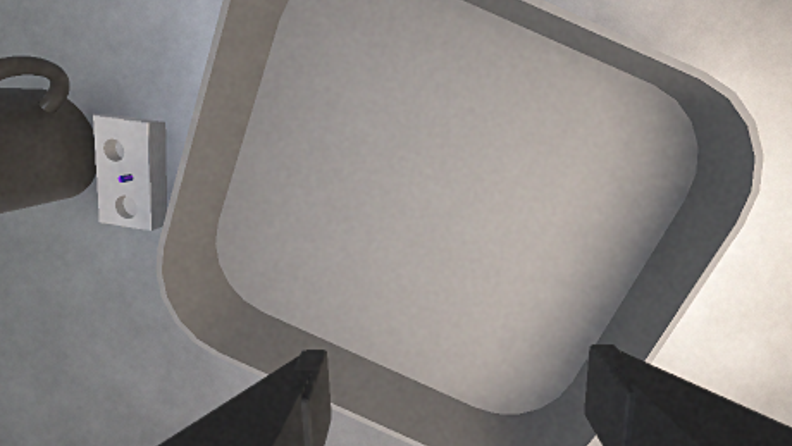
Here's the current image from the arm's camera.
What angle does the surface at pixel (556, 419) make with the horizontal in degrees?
90
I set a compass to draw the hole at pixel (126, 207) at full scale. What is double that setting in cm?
1.6
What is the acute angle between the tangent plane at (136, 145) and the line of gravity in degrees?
90
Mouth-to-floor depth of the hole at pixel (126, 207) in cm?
0.8
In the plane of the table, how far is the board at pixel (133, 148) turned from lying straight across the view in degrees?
83
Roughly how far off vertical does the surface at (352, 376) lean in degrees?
0
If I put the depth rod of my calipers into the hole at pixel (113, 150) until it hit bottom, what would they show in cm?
1.1
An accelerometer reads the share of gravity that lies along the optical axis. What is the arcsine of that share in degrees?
74
